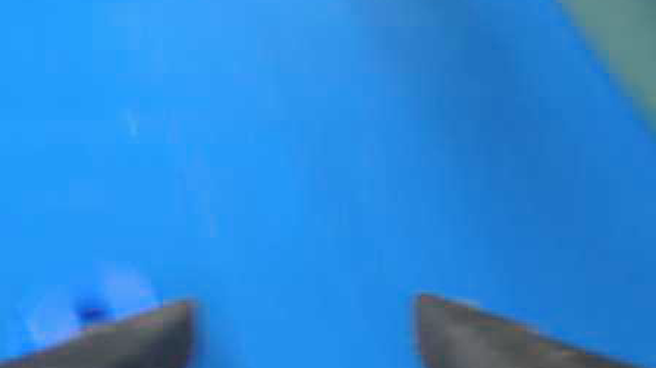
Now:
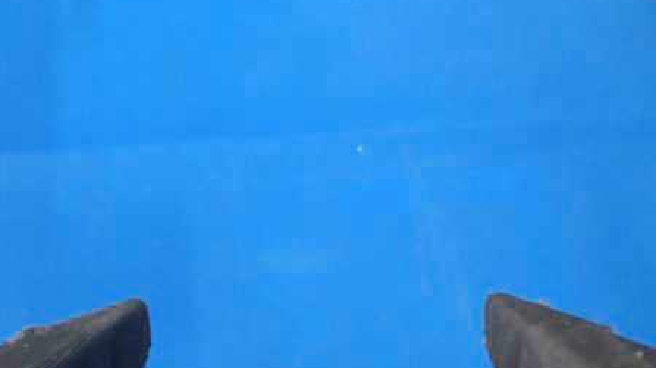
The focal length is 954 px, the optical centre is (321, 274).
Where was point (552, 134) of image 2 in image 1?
[291, 130]
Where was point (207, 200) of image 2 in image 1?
[6, 169]
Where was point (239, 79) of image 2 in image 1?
[40, 90]
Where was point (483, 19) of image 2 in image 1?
[242, 57]
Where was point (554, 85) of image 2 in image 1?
[294, 100]
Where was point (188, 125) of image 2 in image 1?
out of view
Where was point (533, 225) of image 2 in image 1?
[272, 188]
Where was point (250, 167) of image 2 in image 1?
[44, 148]
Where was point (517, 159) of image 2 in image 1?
[262, 146]
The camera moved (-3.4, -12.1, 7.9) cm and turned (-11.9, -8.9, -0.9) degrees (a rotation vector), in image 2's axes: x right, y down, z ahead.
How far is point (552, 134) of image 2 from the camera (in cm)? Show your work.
Same point in image 1: (291, 130)
Lens distortion: small
Corrected for the turn = (291, 130) rotated by (11.9, 8.9, 0.9) degrees = (447, -84)
Parallax in y = -84 - 134 = -218 px
Pixels from centre = -84 - 274 = -358 px
Depth = (focal length * move down - pixels from centre * move ahead) / parallax = (954 * (-12.1) - (-358) * 7.9) / (-218) = (-11543.4 - (-2828.2)) / (-218) = -8715.2 / (-218) = 40.0 cm
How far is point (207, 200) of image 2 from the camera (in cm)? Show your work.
Same point in image 1: (6, 169)
Lens distortion: small
Corrected for the turn = (6, 169) rotated by (11.9, 8.9, 0.9) degrees = (157, -35)
Parallax in y = -35 - 200 = -235 px
Pixels from centre = -35 - 274 = -309 px
Depth = (focal length * move down - pixels from centre * move ahead) / parallax = (954 * (-12.1) - (-309) * 7.9) / (-235) = (-11543.4 - (-2441.1)) / (-235) = -9102.3 / (-235) = 38.7 cm
